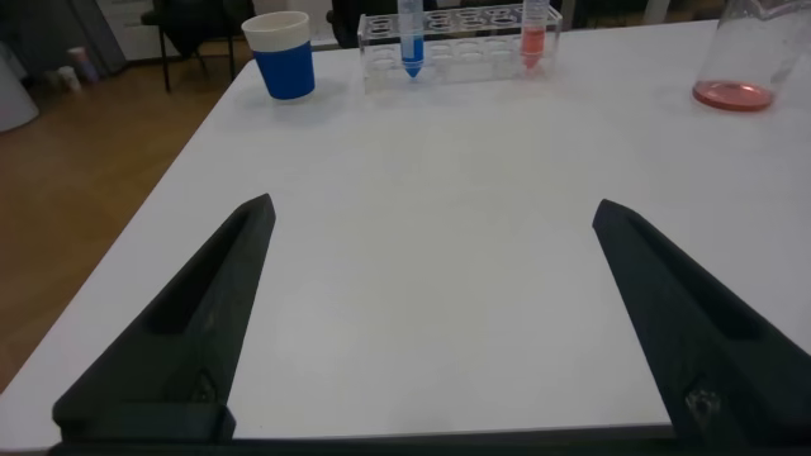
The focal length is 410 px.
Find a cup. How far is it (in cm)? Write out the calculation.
Position in the image: (276, 31)
Endpoints: (255, 58), (311, 53)
Apparent size = √((311 - 255)² + (58 - 53)²) = 56 px
Real size ≈ 6.4 cm
Depth = focal length × real size / apparent size = 410 × 6.4 / 56 = 46.9 cm
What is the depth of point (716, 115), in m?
0.42
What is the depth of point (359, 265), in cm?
30.4
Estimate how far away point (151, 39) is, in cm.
274.1
